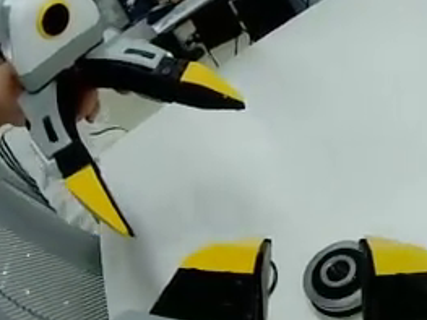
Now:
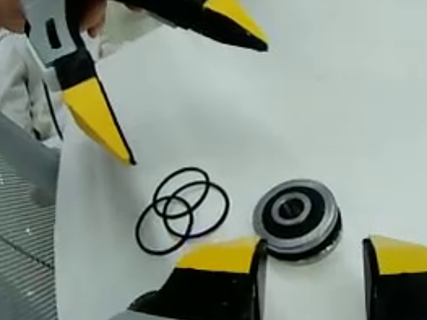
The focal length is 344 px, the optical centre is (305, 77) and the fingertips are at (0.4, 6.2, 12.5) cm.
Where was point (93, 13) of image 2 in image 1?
[87, 102]
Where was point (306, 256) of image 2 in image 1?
[352, 313]
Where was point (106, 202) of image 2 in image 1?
[129, 278]
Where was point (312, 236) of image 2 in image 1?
[357, 295]
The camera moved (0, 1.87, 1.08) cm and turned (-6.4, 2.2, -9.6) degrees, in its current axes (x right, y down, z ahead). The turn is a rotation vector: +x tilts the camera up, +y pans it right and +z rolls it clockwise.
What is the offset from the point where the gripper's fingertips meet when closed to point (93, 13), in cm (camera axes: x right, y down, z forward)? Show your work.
In image 1: (87, 102)
Lens distortion: too large to triangulate
Depth by eye ≈ 22.3 cm
Right of the camera ≈ -16.2 cm
Down from the camera ≈ -4.9 cm
From the fingertips = (right, down, depth) - fingertips = (-16.2, -4.9, 22.3) - (0.4, 6.2, 12.5) = (-16.6, -11.1, 9.8) cm
Would the fingertips close on that exact spot? no
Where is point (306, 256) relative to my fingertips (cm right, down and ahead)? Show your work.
In image 1: (352, 313)
Lens distortion: too large to triangulate
Depth by eye ≈ 14.3 cm
Right of the camera ≈ 0.0 cm
Down from the camera ≈ 8.2 cm
From the fingertips = (right, down, depth) - fingertips = (0.0, 8.2, 14.3) - (0.4, 6.2, 12.5) = (-0.4, 2.0, 1.8) cm
Would the fingertips close on that exact spot? no
